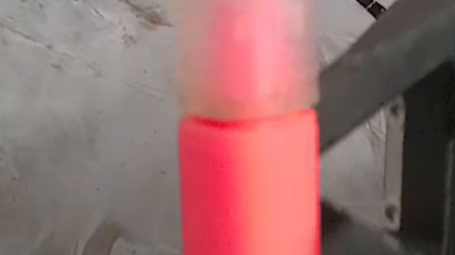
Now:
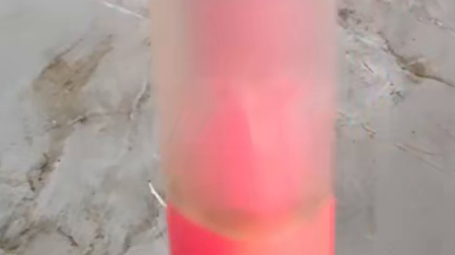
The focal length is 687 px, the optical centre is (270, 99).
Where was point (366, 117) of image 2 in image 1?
[93, 58]
